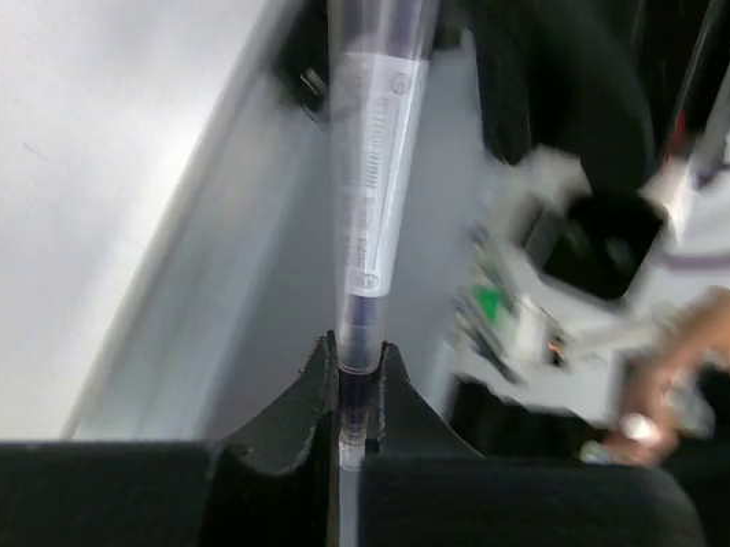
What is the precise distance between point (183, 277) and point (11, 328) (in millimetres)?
112

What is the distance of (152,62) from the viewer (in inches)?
13.44

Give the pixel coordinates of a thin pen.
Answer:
[382, 136]

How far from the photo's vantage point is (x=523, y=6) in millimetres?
117

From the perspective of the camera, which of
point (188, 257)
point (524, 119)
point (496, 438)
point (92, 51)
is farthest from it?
point (496, 438)

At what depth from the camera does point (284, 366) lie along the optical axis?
0.48 metres

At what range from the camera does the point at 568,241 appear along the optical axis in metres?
0.21

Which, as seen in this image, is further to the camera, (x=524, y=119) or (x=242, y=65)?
(x=242, y=65)

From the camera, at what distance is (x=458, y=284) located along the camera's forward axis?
837 millimetres

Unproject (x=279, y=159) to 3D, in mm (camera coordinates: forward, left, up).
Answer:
(448, 70, 93)

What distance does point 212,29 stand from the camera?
37.7 centimetres

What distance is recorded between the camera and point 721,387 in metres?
0.88

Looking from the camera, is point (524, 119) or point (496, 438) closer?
point (524, 119)

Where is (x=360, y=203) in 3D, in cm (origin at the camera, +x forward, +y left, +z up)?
(10.9, 0.1, 1.4)

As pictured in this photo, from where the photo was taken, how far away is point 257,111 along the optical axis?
0.42 meters

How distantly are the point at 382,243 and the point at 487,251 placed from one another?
792mm

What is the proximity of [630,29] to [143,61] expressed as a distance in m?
0.30

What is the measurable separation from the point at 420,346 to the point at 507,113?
590mm
